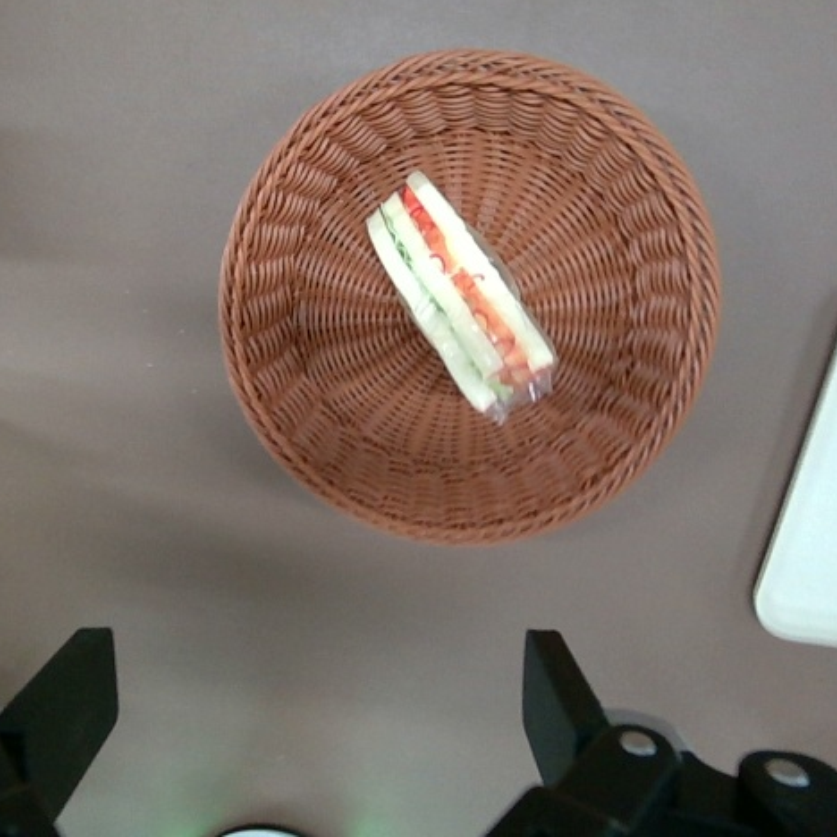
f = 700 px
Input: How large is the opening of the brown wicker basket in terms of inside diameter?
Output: 27.4 centimetres
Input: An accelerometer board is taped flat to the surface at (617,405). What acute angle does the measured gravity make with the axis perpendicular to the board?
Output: 60°
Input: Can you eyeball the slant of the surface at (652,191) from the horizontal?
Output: 66°
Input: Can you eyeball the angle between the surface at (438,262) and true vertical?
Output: 48°
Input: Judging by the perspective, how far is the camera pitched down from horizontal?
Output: 71°
